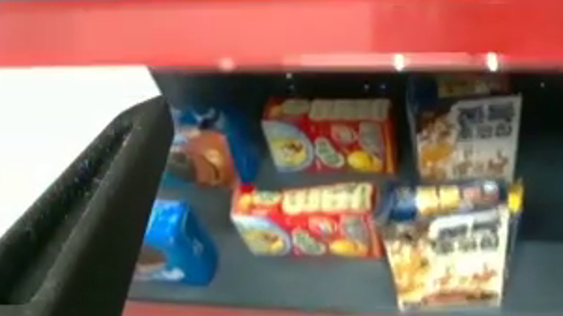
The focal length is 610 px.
lens-to-spot at pixel (x=62, y=19) distance = 34.7 cm.
the spot at pixel (x=242, y=219) depth value = 61.5 cm.
viewer distance to the spot at pixel (x=311, y=161) = 71.0 cm.
the spot at pixel (x=311, y=161) / the spot at pixel (x=242, y=219) distance = 13.3 cm.
the spot at pixel (x=298, y=232) distance from viewpoint = 62.0 cm.
the spot at pixel (x=302, y=96) range from camera = 70.6 cm.
